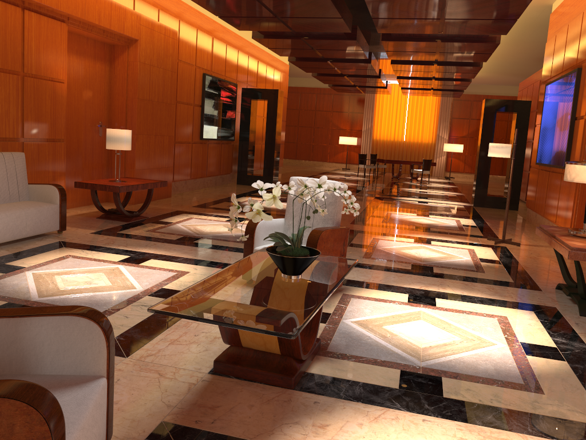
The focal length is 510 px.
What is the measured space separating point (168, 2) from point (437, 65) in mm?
6513

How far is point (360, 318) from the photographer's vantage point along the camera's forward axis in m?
3.85

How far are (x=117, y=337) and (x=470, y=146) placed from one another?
2173 centimetres

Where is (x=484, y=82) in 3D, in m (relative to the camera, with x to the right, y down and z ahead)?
(8.19, -4.98, 21.63)

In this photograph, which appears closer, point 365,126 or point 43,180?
point 43,180

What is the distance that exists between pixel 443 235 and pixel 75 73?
610 centimetres

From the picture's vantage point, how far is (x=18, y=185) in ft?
19.1

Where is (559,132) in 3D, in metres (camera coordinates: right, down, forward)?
(4.15, -1.04, 7.89)

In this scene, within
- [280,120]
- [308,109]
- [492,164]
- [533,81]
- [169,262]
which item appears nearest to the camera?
[169,262]

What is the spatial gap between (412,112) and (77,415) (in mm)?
22739

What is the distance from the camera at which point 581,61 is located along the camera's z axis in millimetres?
7337

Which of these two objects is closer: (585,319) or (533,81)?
(585,319)

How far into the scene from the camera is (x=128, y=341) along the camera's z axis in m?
3.16

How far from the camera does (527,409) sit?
264cm

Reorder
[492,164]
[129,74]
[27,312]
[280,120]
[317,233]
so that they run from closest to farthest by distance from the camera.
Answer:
[27,312] → [317,233] → [129,74] → [280,120] → [492,164]

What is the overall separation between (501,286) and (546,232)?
0.68m

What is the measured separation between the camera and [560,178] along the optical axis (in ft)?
25.6

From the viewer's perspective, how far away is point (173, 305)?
7.93 ft

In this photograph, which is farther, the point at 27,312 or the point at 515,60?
the point at 515,60

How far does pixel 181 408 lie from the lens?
244 centimetres

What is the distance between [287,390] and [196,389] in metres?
0.47

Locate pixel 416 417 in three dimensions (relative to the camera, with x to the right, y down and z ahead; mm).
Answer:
(608, 1071, 2498)

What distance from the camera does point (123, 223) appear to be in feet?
22.9
